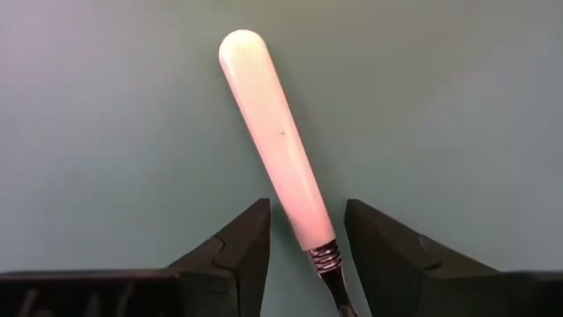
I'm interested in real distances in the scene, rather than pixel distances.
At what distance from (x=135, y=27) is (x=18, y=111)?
0.189 feet

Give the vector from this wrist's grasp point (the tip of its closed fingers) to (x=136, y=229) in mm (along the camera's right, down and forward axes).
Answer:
(-67, 7, 0)

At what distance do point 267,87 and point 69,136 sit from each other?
0.083m

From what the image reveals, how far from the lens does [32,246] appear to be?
112 millimetres

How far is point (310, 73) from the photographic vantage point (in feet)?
0.346

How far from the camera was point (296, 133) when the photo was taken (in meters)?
0.097

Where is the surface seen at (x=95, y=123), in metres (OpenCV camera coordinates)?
(-0.074, -0.015, 0.110)

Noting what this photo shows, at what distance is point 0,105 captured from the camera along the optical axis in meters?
0.112

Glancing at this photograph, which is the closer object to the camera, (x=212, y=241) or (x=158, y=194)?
(x=212, y=241)

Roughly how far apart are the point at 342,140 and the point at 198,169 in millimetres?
55

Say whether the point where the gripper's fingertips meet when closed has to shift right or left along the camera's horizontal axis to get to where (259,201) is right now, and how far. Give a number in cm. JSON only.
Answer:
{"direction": "left", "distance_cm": 1.9}

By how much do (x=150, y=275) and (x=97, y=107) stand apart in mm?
100

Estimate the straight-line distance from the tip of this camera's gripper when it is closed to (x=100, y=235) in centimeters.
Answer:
8.2

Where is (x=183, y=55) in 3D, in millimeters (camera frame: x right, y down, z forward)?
(-38, -40, 108)

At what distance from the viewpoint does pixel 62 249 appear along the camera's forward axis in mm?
111

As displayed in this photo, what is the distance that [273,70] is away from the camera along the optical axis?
3.71 inches

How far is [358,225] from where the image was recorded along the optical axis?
9.2 cm

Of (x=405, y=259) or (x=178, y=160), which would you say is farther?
(x=178, y=160)

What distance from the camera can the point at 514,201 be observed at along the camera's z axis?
4.00 inches

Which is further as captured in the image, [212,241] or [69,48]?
[69,48]

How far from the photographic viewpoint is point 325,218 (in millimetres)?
98

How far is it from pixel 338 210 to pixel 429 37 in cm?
7.1

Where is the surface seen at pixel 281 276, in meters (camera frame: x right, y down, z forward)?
(-0.001, 0.043, 0.107)

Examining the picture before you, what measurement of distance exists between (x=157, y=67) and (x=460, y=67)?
0.113m

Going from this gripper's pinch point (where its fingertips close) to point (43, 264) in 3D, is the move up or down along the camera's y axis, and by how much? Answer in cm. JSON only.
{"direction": "down", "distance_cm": 2.2}
